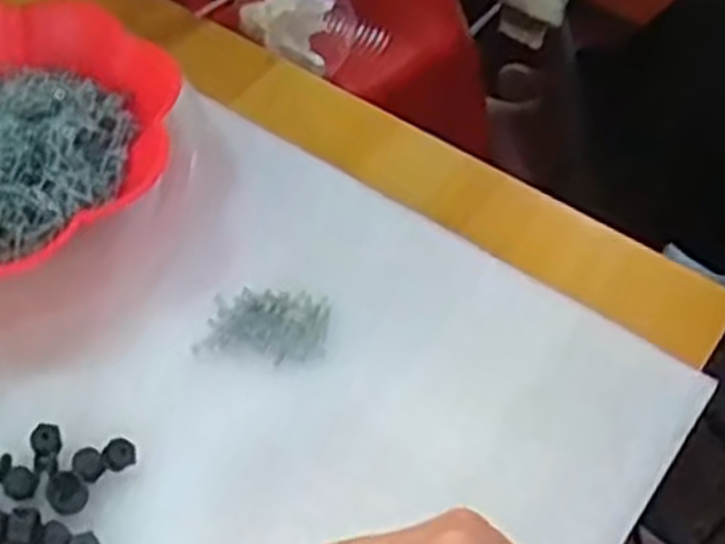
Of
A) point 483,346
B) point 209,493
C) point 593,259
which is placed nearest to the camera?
point 209,493

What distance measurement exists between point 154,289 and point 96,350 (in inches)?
1.76

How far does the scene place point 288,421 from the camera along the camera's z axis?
0.456 meters

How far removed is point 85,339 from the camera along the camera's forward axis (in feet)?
1.566

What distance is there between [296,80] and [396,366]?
0.222 m

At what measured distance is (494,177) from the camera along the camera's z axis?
56.6 cm

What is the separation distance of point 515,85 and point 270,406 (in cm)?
79.7

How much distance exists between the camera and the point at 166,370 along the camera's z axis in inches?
18.45

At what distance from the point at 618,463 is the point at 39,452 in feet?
0.871

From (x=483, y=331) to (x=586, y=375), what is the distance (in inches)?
2.10

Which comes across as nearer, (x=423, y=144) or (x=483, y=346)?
(x=483, y=346)

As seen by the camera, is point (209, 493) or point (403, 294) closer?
point (209, 493)

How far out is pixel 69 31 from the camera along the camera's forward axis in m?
0.559

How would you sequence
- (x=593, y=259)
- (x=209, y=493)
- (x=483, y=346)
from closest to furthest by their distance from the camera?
(x=209, y=493), (x=483, y=346), (x=593, y=259)

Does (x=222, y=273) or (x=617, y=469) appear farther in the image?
(x=222, y=273)

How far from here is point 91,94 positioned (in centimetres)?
52.8

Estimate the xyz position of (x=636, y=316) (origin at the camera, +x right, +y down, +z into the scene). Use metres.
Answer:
(0.150, 0.025, 0.546)

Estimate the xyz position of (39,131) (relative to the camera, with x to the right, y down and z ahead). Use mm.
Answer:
(-171, -74, 503)

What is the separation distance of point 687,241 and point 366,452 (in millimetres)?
536

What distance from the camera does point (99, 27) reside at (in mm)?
552

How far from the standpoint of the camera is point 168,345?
479mm

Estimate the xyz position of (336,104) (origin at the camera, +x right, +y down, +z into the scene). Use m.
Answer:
(-0.016, -0.103, 0.601)

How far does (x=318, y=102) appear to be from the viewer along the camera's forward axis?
602 millimetres
